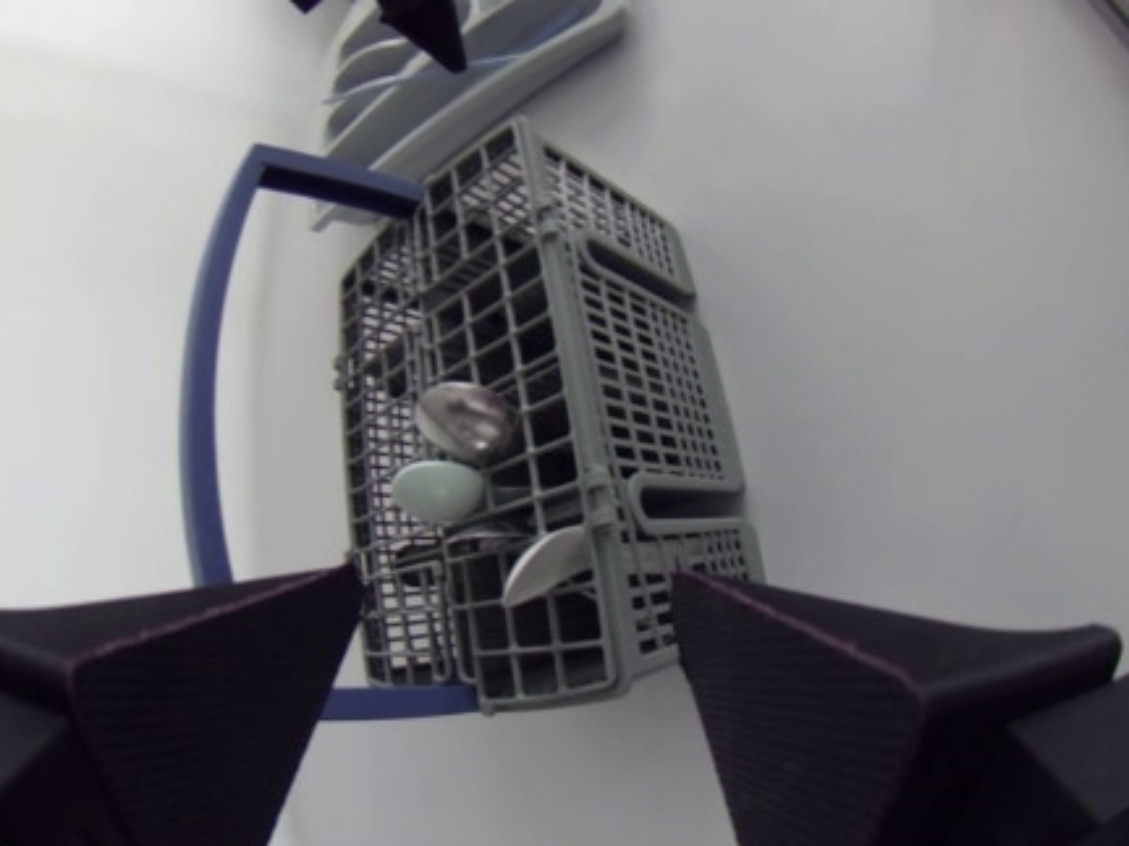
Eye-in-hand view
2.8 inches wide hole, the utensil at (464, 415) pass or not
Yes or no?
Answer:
yes
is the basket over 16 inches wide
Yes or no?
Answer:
no
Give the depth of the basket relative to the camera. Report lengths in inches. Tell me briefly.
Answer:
Its depth is about 8.2 inches.
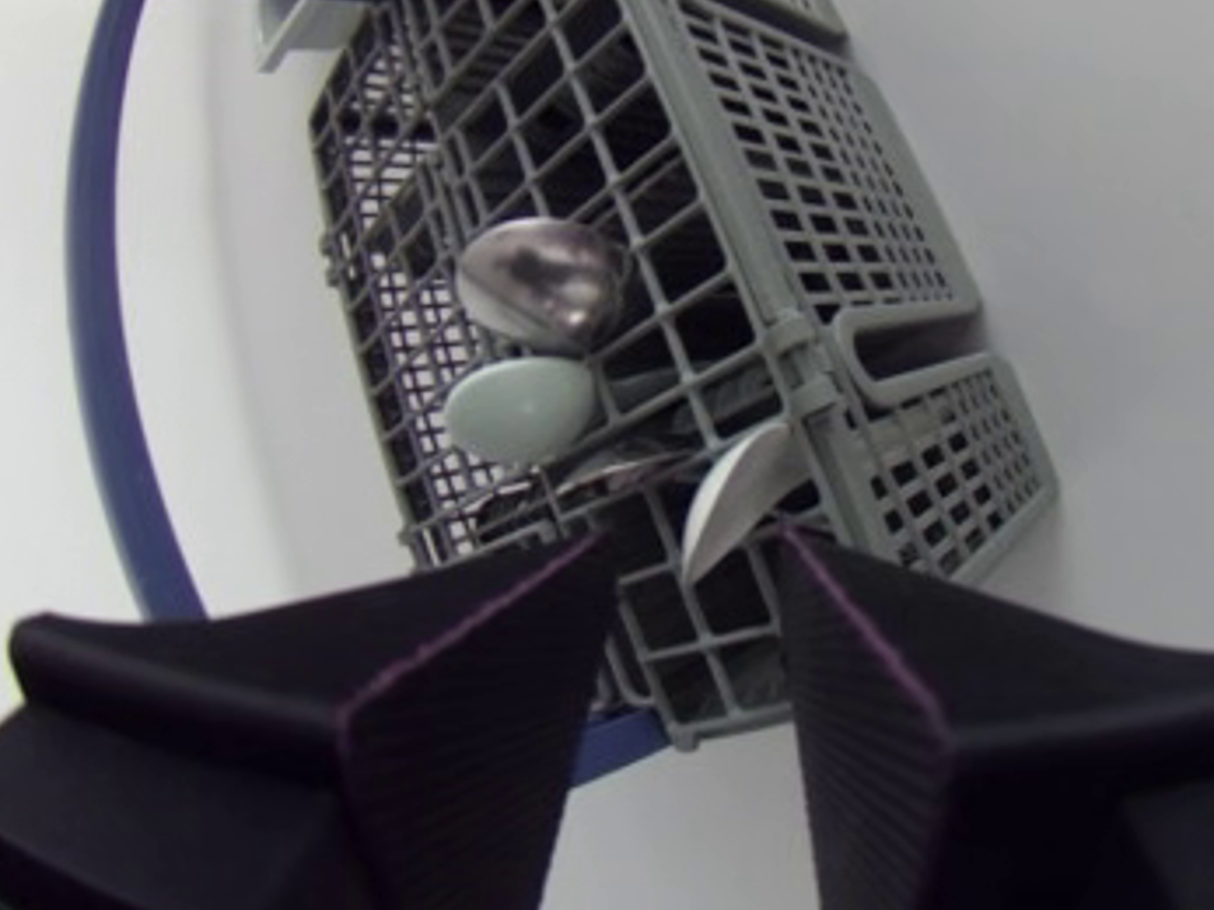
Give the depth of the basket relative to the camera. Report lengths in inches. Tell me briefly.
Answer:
Its depth is about 6.4 inches.
